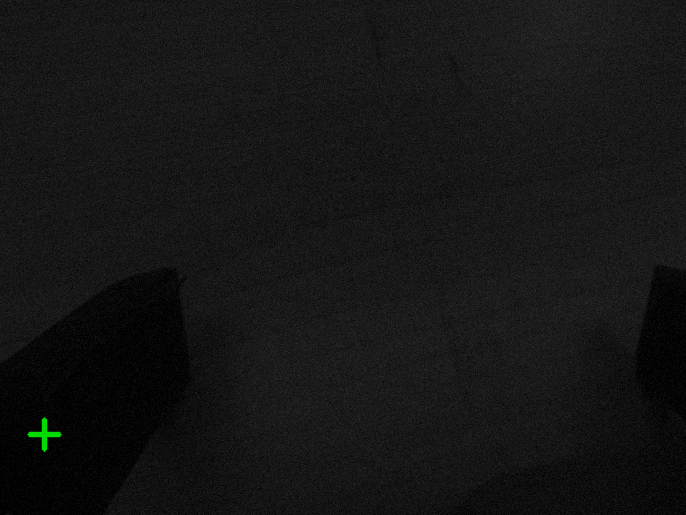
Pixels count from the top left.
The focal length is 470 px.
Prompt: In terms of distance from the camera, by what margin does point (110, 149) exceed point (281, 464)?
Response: 3.7 cm

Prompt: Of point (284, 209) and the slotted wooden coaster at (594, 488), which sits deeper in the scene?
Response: point (284, 209)

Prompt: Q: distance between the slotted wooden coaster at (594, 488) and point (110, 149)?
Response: 13.7 cm

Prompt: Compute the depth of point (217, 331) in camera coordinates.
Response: 10.5 cm

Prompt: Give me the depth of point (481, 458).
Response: 9.1 cm

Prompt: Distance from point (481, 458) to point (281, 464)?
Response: 3.9 cm

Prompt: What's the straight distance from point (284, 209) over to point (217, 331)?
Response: 3.4 cm

